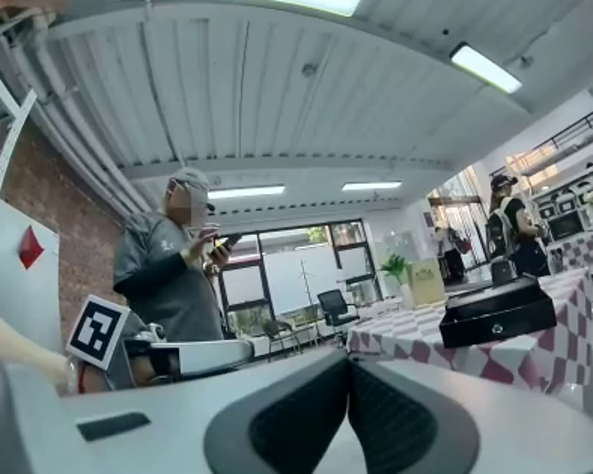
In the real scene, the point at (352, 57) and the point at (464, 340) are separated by 2.35 m, point to point.
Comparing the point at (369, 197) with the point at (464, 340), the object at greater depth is the point at (369, 197).
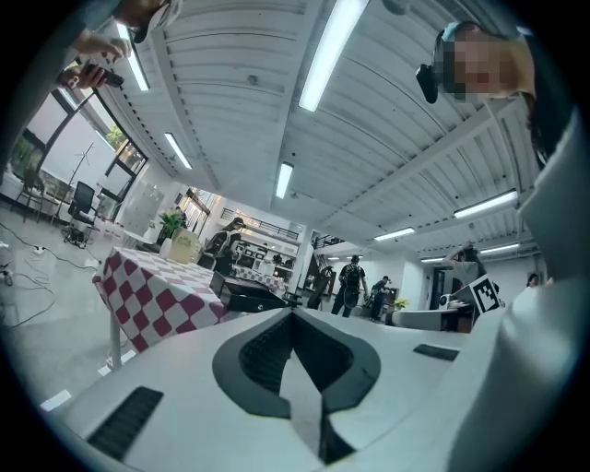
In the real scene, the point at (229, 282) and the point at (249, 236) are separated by 3.80 m, point to point.
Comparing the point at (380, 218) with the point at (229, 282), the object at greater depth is the point at (380, 218).
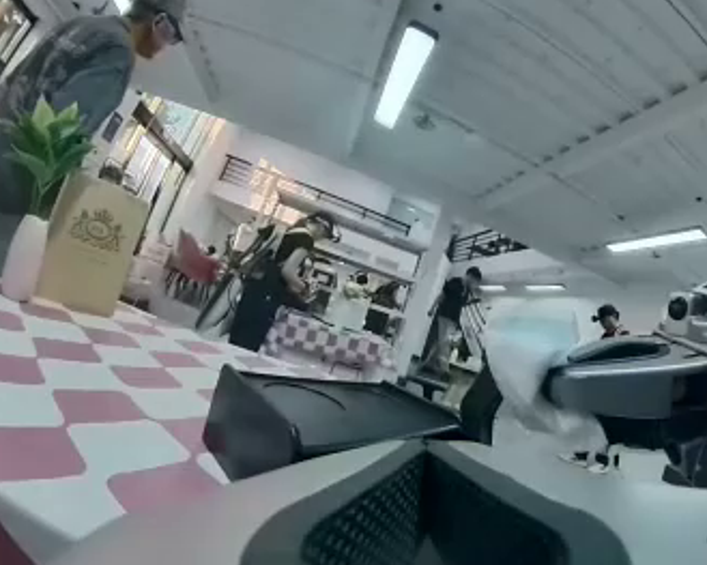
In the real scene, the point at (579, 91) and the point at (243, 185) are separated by 4.67 m, point to point.
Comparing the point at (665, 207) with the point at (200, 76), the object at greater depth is the point at (200, 76).
